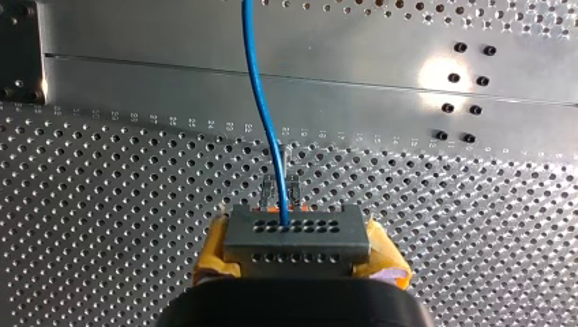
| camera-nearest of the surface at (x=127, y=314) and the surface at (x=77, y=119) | The surface at (x=77, y=119). |
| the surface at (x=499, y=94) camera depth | 16.9 inches. |
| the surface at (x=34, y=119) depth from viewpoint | 17.0 inches. |
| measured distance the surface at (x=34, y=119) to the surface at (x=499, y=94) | 19.1 inches. |
